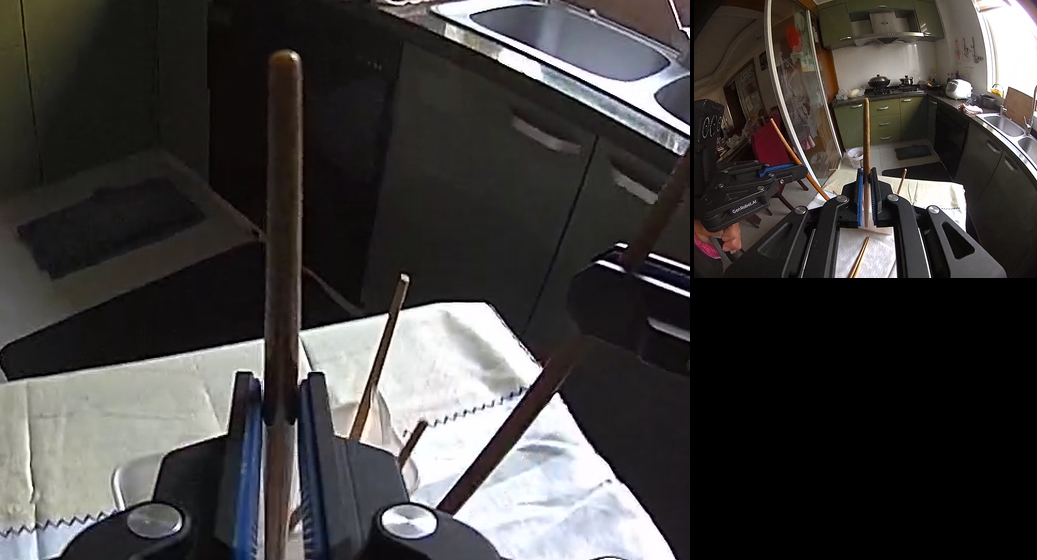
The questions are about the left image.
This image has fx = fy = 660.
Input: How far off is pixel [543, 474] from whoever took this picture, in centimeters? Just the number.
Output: 51.5
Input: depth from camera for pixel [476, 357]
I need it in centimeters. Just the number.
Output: 61.1
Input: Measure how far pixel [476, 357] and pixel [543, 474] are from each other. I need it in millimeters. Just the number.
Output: 138
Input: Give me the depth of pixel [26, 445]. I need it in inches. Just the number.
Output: 18.5
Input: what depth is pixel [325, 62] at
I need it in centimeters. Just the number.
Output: 129.1
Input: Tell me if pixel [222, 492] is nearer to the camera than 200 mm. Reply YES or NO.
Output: YES
